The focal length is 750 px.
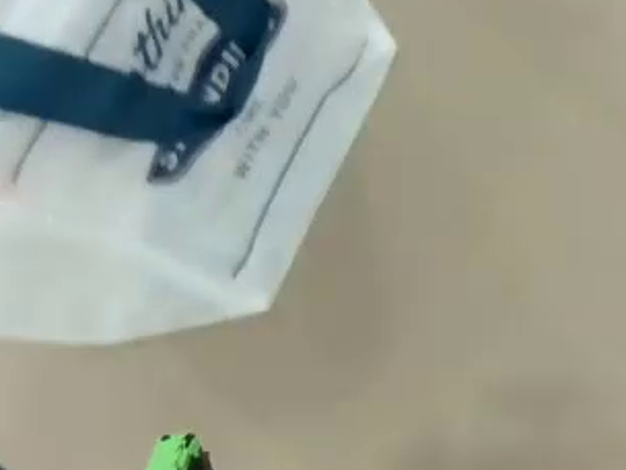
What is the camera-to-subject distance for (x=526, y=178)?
54.3 centimetres

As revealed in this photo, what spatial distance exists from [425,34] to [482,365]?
10.88 inches

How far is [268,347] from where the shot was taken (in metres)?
0.545

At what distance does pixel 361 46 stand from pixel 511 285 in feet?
0.733

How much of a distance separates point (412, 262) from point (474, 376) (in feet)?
0.313

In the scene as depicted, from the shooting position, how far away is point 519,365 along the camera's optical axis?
0.503 meters

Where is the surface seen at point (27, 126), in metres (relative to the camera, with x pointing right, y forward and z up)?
(-0.154, 0.376, 0.058)

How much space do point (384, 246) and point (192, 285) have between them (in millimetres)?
144

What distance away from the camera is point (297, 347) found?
0.540 meters

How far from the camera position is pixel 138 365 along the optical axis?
1.847 ft

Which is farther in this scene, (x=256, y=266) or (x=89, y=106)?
(x=256, y=266)

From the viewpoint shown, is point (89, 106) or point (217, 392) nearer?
point (89, 106)

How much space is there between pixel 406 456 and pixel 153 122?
0.283 m

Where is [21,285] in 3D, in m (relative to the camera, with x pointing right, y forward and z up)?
(-0.174, 0.416, -0.029)

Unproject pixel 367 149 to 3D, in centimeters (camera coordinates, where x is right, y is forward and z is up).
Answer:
(4.2, 57.5, 6.7)

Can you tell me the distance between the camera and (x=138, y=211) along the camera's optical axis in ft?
1.521

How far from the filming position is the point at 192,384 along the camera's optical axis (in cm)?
54.9

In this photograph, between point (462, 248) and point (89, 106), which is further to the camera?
point (462, 248)

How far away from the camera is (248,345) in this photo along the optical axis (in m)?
0.549

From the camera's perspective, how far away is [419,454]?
0.500 metres

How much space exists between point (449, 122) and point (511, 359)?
0.191 m
